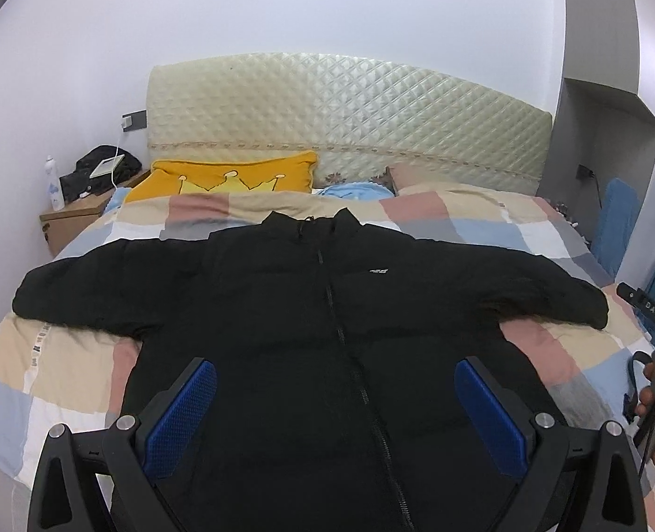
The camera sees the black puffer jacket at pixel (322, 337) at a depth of 38 cm.
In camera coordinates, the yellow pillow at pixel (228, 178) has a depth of 82 cm.
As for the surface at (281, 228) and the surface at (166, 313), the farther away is the surface at (281, 228).
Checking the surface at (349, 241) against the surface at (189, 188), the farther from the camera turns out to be the surface at (189, 188).
